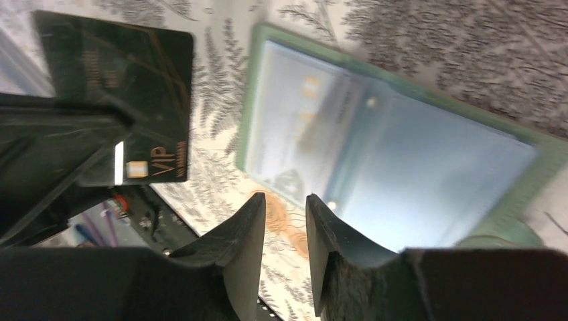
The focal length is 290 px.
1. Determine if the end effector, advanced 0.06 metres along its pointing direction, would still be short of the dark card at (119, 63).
No
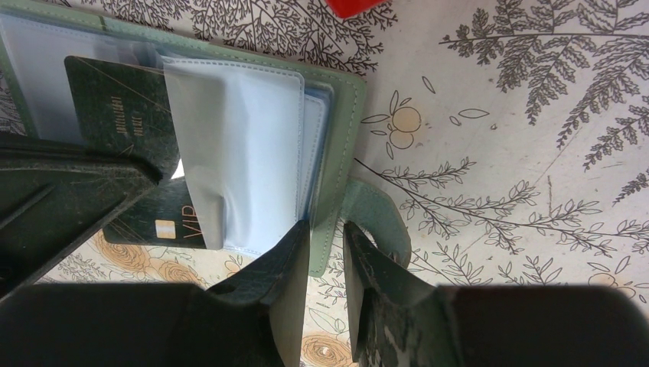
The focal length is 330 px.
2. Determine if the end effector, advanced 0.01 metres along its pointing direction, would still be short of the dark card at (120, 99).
Yes
